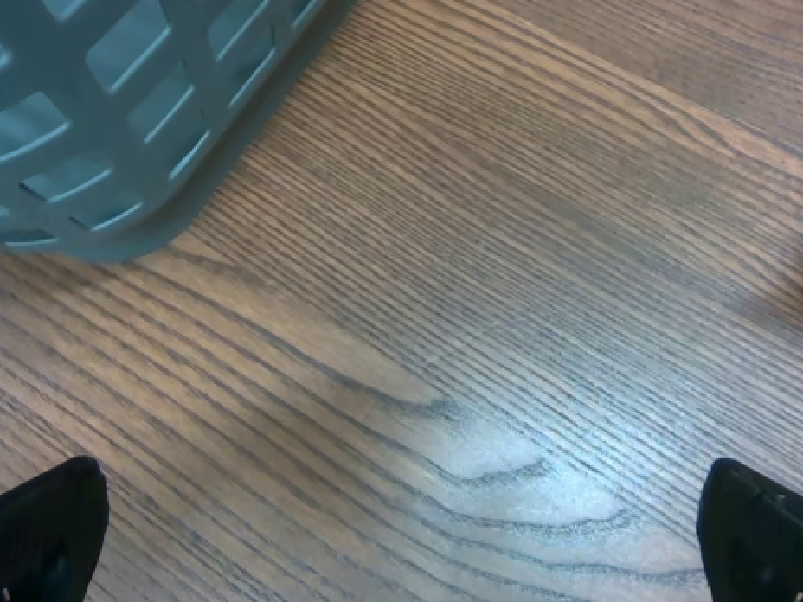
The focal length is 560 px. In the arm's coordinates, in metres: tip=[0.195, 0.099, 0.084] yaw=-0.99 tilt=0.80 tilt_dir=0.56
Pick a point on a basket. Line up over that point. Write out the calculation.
Basket: at (40, 166)
Spot straight below the gripper: (385, 492)
Error right in the picture ≈ -0.080 m
Error up in the picture ≈ 0.069 m
Picture right, in the arm's axes = (cos(yaw), sin(yaw)) = (cos(-0.99), sin(-0.99)) = (0.549, -0.836)
Picture up, in the arm's axes = (-sin(yaw), cos(yaw)) = (0.836, 0.549)
Move = error right · picture right + error up · picture up = -0.080 · (0.549, -0.836) + 0.069 · (0.836, 0.549) = (0.014, 0.105) m
Goal = tip + move = (0.195, 0.099) + (0.014, 0.105) = (0.209, 0.204) m
Length of the move = √(0.014² + 0.105²) = 0.106 m
Lined up before moving (within 0.02 m)? 0.106 ≥ 0.02, so no
